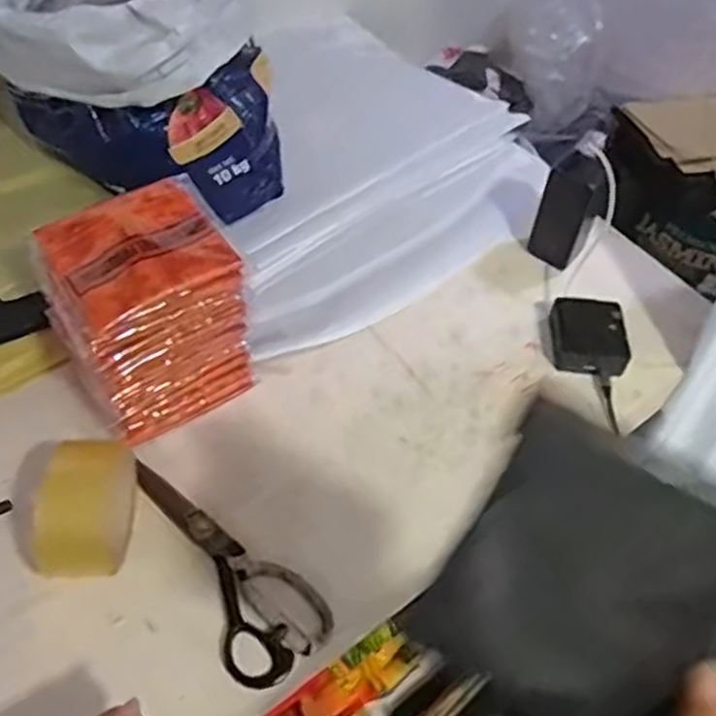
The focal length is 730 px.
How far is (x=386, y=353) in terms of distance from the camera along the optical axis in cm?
76.2

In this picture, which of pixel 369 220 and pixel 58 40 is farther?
pixel 369 220

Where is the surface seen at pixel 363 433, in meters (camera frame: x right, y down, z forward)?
(0.006, 0.070, 0.719)

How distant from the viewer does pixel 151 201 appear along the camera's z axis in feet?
2.006

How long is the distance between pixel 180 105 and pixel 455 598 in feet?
1.933

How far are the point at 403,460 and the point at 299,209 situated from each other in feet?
1.114

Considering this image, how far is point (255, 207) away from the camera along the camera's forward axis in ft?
2.812

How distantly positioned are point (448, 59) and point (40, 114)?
2.952 feet

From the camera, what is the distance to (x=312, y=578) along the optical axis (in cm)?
64.4

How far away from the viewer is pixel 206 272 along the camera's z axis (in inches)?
22.70

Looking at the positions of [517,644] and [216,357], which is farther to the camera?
[216,357]

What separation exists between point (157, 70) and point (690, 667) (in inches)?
24.81

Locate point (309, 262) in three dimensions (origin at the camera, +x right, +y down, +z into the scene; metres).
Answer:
(-0.055, -0.111, 0.837)

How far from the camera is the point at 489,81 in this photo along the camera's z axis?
1.339 meters

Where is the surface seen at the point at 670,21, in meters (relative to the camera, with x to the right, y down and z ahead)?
(0.619, -0.663, 1.364)

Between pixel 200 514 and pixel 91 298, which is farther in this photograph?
pixel 200 514

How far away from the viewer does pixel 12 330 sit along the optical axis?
0.709 meters

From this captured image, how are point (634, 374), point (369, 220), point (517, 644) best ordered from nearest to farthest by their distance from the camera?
point (517, 644)
point (634, 374)
point (369, 220)

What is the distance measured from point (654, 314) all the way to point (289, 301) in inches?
16.67

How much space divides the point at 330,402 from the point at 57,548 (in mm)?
270

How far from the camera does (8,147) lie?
85.7 centimetres

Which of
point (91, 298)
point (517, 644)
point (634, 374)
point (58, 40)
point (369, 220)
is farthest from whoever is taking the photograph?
point (369, 220)

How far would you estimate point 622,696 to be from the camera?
318 millimetres
